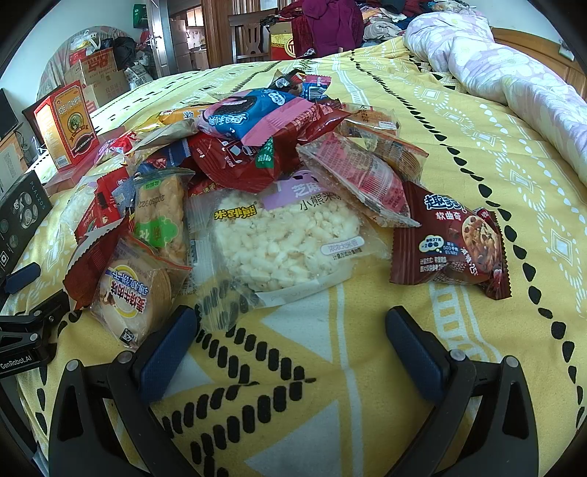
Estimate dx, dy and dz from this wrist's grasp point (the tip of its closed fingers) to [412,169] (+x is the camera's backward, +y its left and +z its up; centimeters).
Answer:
(-0.7, -8.3, 8.9)

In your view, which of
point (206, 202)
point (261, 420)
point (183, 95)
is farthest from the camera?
point (183, 95)

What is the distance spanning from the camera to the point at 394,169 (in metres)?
0.137

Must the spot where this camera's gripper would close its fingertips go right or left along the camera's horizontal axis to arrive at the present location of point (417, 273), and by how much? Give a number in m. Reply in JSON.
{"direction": "right", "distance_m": 0.059}

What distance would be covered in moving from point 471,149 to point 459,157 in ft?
0.154

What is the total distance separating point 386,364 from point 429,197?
0.307 feet

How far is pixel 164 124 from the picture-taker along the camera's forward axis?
0.230m

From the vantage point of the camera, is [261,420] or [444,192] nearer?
[261,420]

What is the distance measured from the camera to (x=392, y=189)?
0.364ft

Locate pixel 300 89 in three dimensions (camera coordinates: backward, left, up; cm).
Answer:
(-15.1, -0.6, 12.5)

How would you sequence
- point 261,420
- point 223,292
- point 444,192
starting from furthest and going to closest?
point 444,192, point 223,292, point 261,420

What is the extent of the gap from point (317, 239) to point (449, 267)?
0.238 feet

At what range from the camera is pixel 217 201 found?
12.0 cm

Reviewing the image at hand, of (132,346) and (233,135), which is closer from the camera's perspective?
(132,346)

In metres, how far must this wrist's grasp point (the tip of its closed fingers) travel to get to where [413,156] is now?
0.127

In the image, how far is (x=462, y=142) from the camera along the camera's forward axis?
0.682ft

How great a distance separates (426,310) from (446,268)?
2.4cm

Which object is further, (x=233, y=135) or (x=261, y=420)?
(x=233, y=135)

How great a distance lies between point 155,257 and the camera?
0.099 meters

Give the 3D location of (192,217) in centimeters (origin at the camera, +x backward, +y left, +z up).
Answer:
(-12.1, 5.8, 1.5)

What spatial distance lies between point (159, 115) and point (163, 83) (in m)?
0.773

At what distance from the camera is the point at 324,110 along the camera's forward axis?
0.432ft

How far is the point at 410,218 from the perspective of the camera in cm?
10.8

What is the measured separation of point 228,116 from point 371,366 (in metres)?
0.157

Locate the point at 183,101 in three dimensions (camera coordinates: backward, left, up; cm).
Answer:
(-36.6, 23.3, 30.2)

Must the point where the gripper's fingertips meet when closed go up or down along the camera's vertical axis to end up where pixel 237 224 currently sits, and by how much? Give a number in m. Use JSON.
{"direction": "up", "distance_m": 0.046}

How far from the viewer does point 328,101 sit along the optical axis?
0.170 metres
